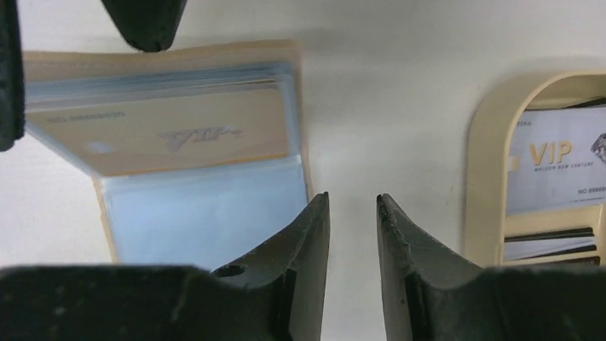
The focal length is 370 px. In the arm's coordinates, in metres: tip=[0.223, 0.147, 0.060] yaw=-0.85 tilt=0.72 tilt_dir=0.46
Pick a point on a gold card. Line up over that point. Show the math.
Gold card: at (115, 147)
Going straight down, the gripper lands at: (331, 171)
Error right in the picture ≈ -0.093 m
Error up in the picture ≈ 0.021 m
Picture right, in the arm's axes = (cos(yaw), sin(yaw)) = (cos(-0.85), sin(-0.85)) = (0.660, -0.751)
Picture up, in the arm's axes = (-sin(yaw), cos(yaw)) = (0.751, 0.660)
Move = error right · picture right + error up · picture up = -0.093 · (0.660, -0.751) + 0.021 · (0.751, 0.660) = (-0.046, 0.084) m
Goal = tip + move = (0.223, 0.147) + (-0.046, 0.084) = (0.177, 0.231) m
Distance to move = √((-0.046)² + 0.084²) = 0.096 m
Lined up before moving (within 0.02 m)? 0.096 ≥ 0.02, so no
